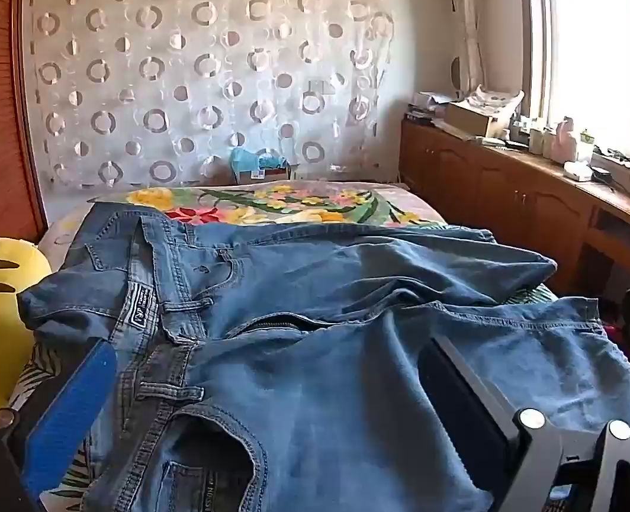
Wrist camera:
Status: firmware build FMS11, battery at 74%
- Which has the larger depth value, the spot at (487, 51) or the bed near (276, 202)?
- The spot at (487, 51).
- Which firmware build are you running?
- I'm running firmware build FMS11.
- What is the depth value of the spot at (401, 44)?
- 210 cm.
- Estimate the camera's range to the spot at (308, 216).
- 132 cm.
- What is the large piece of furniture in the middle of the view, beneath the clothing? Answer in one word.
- Bed
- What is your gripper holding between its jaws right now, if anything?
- Nothing, the jaws are open
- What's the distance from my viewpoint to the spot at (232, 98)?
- 198 cm.
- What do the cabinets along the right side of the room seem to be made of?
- Brown wood
